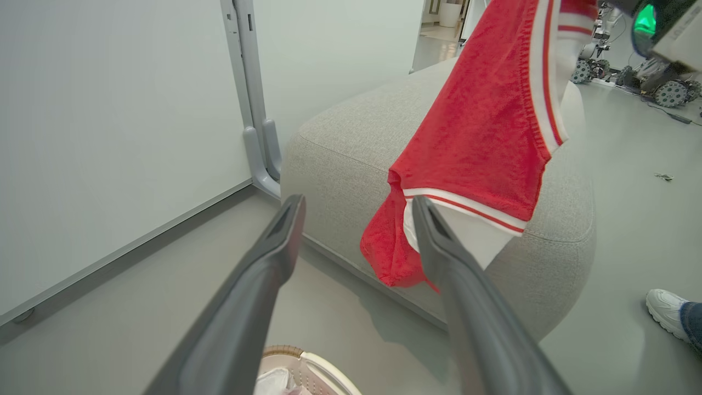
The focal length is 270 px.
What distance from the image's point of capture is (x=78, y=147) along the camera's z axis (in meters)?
0.482

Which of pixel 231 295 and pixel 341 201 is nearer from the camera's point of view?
pixel 231 295

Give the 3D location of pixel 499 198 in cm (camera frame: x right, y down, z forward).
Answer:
(13.4, -0.9, 24.1)

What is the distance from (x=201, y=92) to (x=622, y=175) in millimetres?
1678

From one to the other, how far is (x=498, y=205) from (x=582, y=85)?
321.4 cm

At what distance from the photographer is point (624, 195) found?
102.4 centimetres

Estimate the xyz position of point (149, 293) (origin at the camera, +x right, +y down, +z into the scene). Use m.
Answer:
(-0.486, 0.203, 0.618)

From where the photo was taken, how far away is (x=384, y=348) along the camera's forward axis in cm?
56.3

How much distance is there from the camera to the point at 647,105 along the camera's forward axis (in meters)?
2.115

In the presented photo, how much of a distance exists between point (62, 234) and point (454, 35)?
16.597 ft

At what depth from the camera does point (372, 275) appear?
1.841 ft

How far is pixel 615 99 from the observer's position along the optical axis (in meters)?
2.148

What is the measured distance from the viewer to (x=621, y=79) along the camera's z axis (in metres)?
2.377

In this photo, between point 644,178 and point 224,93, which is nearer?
point 224,93

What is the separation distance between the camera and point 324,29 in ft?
2.717

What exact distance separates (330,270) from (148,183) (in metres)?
0.490

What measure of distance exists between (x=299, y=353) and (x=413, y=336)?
28.5cm

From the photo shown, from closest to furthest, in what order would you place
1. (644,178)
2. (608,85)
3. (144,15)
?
(144,15)
(644,178)
(608,85)

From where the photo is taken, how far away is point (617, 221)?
89.4 cm

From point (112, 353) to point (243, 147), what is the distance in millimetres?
579

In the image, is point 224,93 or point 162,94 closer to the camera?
point 162,94

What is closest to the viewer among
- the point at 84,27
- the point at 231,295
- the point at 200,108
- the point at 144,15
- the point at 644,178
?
the point at 231,295

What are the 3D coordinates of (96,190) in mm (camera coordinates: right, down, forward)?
(-542, -40, 535)
